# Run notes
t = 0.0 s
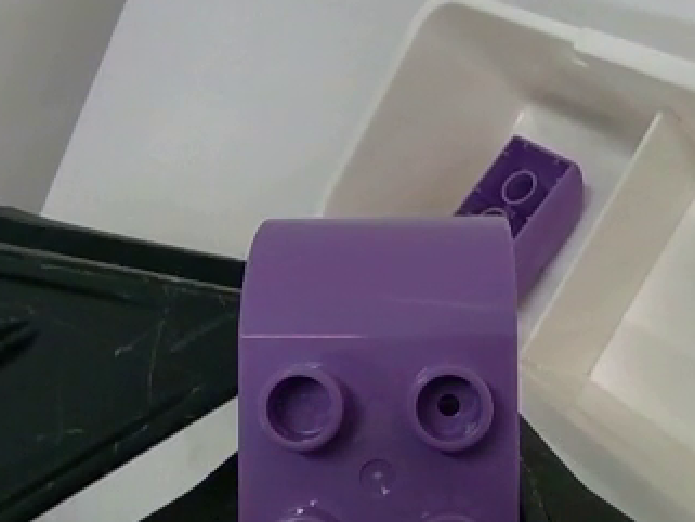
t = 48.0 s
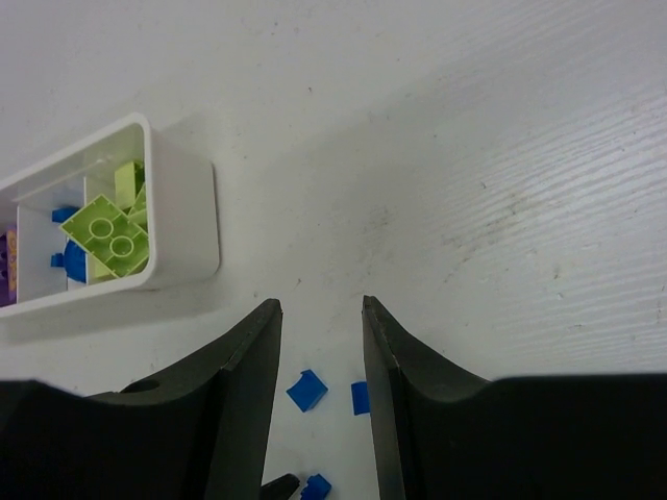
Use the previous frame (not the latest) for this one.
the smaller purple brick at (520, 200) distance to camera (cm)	28.3
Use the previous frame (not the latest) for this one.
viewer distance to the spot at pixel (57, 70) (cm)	68.0
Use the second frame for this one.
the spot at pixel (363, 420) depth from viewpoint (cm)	21.5
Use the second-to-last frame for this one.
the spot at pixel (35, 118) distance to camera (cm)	68.2
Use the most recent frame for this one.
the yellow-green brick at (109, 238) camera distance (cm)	24.8
